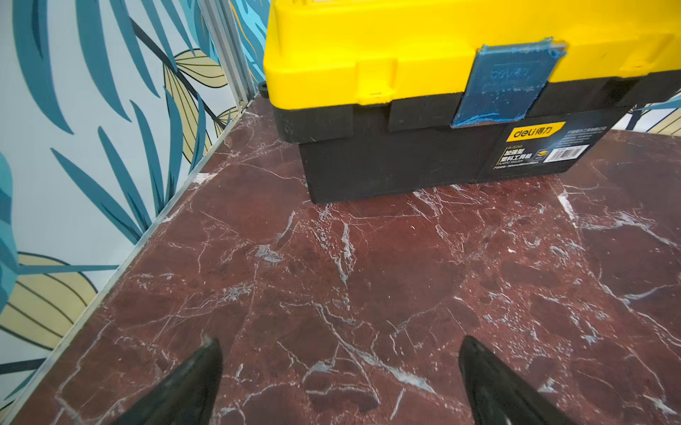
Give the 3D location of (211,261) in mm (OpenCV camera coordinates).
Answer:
(-134, 49, 251)

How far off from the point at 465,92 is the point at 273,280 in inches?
8.88

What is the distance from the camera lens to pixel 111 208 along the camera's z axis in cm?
28.3

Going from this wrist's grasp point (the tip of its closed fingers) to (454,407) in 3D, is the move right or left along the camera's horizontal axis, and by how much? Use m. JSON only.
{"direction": "right", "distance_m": 0.086}

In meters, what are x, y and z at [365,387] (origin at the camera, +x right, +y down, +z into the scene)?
(0.020, 0.129, 0.186)

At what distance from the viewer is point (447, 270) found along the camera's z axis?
23.9 centimetres

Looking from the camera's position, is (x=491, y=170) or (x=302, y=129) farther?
(x=491, y=170)

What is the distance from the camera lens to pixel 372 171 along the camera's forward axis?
0.814 feet

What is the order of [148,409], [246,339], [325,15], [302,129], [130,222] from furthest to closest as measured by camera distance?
[130,222] > [246,339] > [302,129] > [325,15] > [148,409]

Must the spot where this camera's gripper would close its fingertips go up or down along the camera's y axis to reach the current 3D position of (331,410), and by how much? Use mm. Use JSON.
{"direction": "down", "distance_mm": 90}

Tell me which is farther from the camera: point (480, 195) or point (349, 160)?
point (480, 195)

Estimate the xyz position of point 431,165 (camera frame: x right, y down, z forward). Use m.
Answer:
(0.098, -0.047, 0.255)

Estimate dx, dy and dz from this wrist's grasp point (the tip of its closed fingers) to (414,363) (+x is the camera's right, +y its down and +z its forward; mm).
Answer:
(61, 66, 99)

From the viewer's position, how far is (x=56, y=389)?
7.52 inches

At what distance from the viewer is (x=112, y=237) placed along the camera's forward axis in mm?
290

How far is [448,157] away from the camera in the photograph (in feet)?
0.82

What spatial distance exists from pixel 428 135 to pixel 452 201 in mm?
102

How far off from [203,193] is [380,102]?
0.25 meters

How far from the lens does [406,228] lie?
267mm

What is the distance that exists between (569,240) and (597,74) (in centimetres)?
15.4

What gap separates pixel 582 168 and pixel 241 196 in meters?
0.45

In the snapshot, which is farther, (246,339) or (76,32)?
(76,32)

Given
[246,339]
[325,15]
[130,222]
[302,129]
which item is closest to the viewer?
[325,15]

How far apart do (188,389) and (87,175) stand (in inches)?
11.87

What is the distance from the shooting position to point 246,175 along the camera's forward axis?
1.052 ft

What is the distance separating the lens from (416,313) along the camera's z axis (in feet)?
0.71

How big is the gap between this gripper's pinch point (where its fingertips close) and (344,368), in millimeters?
121
